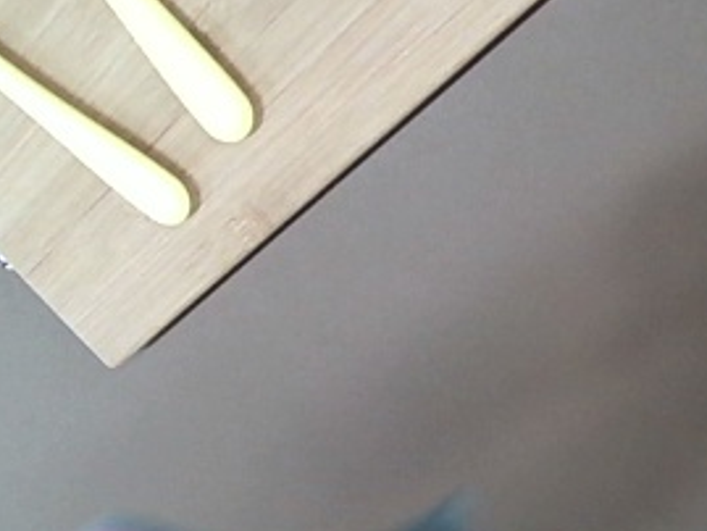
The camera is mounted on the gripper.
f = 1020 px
1. How far away does the spot at (316, 450) sit from the point where this was shot? Use cm. Leave out the unit.
46.5
2. whether the spot at (553, 306) is farther from the viewer than the spot at (227, 364)
no
3. Please report the distance between the lens and the spot at (340, 411). Use cm. Leave out the unit.
45.3
